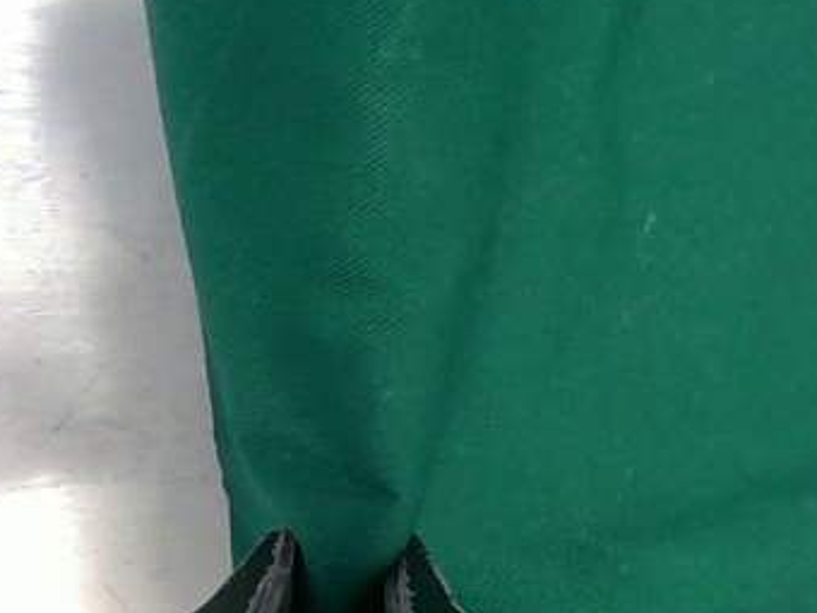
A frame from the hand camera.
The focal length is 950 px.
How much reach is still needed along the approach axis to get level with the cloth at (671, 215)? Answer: Approximately 77 mm
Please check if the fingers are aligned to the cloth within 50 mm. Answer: No
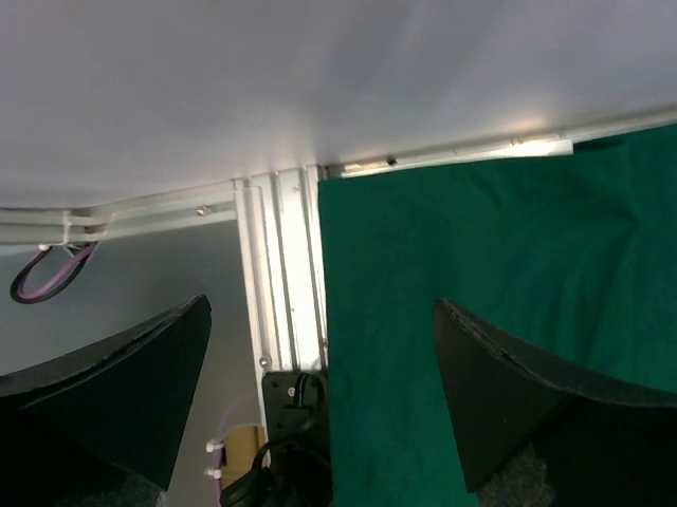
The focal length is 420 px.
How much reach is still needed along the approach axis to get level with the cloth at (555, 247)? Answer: Approximately 133 mm
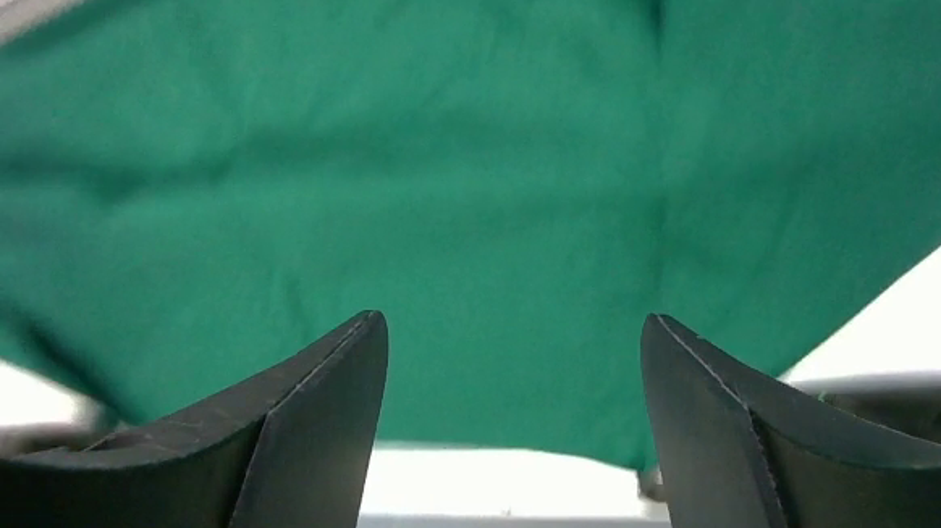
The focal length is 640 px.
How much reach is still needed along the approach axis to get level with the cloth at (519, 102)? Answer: Approximately 150 mm
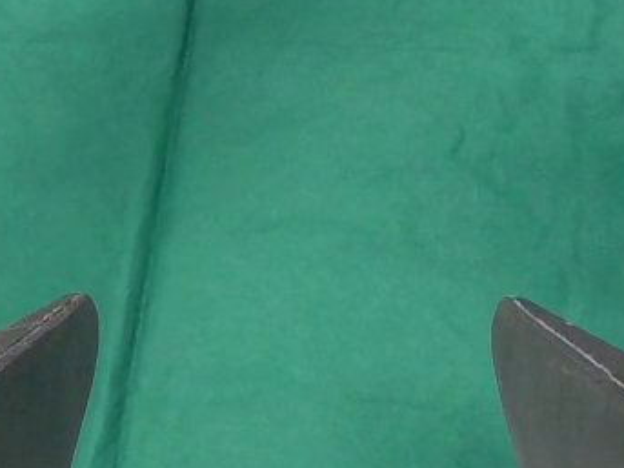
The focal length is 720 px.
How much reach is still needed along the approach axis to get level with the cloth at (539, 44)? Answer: Approximately 211 mm
